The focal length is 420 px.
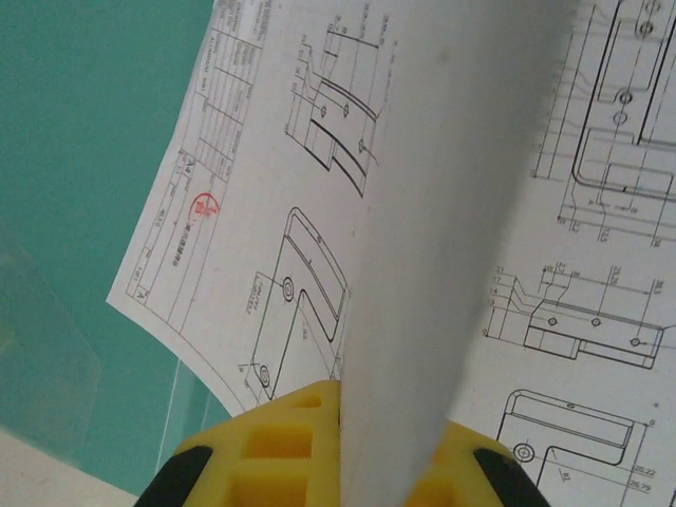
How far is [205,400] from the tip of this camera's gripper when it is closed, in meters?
0.129

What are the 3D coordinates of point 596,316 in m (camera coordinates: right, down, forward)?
(0.085, 0.021, 0.134)

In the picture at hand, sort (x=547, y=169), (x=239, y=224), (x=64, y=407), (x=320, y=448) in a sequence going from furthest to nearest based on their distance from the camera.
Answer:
1. (x=64, y=407)
2. (x=239, y=224)
3. (x=547, y=169)
4. (x=320, y=448)

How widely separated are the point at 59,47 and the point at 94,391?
0.180 m

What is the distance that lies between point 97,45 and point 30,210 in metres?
0.096

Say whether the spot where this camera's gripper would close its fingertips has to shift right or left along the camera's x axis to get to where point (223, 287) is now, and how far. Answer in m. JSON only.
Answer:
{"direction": "left", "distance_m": 0.050}

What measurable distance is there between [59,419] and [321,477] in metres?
0.238

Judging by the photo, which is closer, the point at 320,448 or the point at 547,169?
the point at 320,448

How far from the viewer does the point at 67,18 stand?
0.208m

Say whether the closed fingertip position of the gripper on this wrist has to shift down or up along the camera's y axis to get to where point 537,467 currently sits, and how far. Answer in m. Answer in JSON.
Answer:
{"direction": "down", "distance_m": 0.039}

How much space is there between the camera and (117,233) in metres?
0.208

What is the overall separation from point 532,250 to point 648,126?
0.051m

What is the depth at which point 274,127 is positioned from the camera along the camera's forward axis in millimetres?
164

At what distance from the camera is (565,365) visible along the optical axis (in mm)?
136

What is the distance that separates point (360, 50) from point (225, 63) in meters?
0.063

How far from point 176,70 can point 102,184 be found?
0.226 ft

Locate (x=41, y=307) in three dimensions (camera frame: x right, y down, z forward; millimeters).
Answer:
(-162, 30, 226)

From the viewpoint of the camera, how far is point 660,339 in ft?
0.415

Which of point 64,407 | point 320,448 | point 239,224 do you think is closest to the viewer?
point 320,448

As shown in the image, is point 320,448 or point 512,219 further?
point 512,219

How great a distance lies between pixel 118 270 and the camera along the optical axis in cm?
20.9

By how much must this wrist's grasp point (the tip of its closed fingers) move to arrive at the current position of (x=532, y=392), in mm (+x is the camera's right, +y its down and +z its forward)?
(65, 14, 46)

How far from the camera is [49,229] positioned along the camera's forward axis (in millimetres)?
221

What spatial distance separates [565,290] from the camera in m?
0.137

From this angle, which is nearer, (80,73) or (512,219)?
(512,219)

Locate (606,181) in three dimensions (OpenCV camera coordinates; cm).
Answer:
(8.7, -2.3, 13.3)

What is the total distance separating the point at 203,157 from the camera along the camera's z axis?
0.597ft
